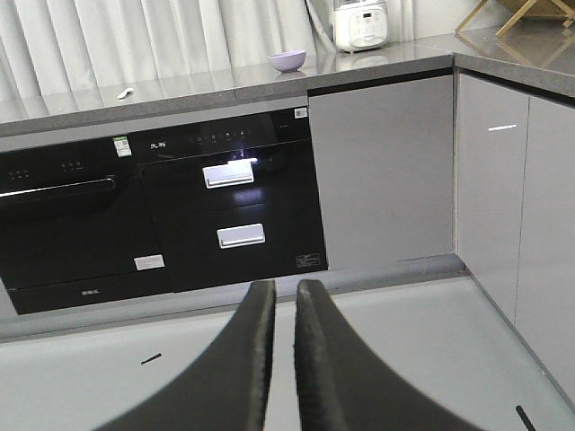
Is there a bowl in this image? Answer yes or no.
yes

Give the depth of point (340, 122) relative to the camera.
1.43 m

